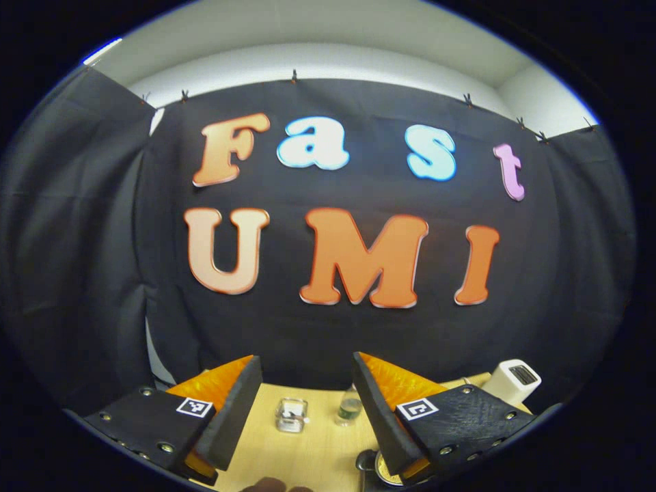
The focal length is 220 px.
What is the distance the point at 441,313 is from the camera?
0.566 meters

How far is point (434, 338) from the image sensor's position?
0.582 m

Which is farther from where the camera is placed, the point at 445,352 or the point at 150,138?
the point at 445,352

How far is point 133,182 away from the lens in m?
0.427

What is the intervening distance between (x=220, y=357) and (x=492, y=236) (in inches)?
38.49

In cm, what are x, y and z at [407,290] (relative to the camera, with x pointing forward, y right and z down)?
(52.6, 20.7, 12.6)

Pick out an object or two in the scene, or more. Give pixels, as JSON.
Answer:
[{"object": "round steel pot", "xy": [381, 471]}]

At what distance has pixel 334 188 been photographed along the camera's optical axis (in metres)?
0.471

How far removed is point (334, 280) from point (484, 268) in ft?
1.519

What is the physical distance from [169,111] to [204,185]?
394 millimetres

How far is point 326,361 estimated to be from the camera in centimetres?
60.1

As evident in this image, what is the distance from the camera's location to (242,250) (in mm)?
496

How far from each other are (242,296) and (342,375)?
0.462 meters

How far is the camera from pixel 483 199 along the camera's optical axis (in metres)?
0.503

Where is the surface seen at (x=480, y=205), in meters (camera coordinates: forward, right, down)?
(0.507, 0.442, -0.133)

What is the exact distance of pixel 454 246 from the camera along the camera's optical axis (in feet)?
1.695
